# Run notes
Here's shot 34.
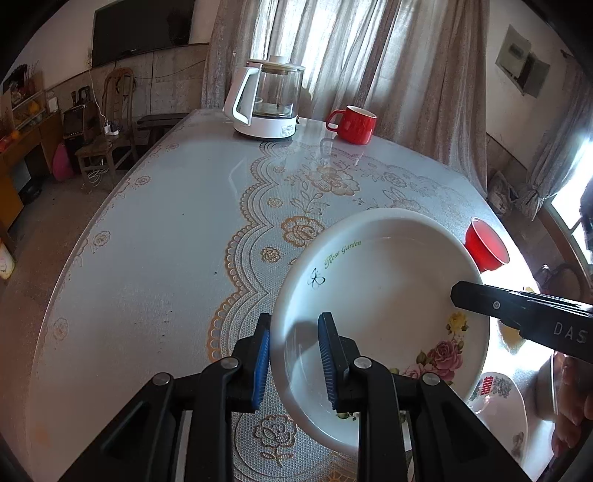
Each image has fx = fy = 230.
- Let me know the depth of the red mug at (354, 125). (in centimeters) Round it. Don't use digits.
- forty-seven centimetres
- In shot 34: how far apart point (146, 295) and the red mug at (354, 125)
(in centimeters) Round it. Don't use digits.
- fifty-three centimetres
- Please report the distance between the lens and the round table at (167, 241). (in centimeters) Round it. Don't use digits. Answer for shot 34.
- twenty-two centimetres
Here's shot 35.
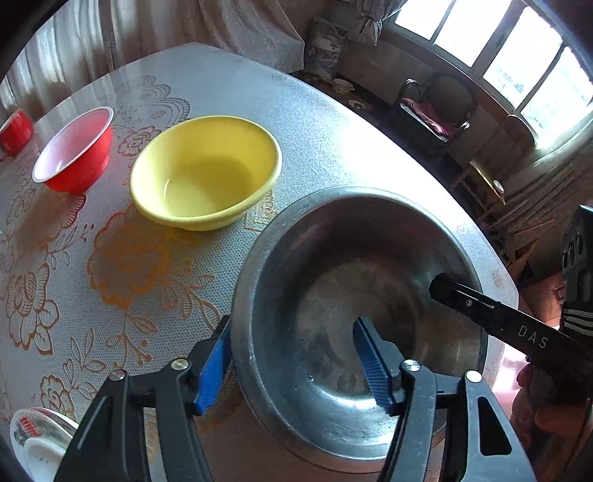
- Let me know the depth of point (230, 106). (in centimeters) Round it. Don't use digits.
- twenty-four centimetres
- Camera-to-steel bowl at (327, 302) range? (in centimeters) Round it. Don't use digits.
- sixteen centimetres
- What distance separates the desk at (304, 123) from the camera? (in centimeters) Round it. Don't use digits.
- twenty-four centimetres
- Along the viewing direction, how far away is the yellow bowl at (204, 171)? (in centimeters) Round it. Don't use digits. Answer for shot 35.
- eighteen centimetres
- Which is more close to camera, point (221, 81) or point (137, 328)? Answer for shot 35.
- point (137, 328)
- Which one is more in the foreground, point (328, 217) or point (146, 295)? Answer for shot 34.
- point (146, 295)
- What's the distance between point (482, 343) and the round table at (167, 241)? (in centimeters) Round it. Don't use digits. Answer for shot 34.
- thirty centimetres
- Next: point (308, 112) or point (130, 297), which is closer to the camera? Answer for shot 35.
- point (130, 297)
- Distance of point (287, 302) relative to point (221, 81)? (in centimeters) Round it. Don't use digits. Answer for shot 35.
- thirty-five centimetres
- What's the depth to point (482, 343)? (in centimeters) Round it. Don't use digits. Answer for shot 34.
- eleven centimetres
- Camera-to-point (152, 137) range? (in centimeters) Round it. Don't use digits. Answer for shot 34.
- one hundred thirty-one centimetres
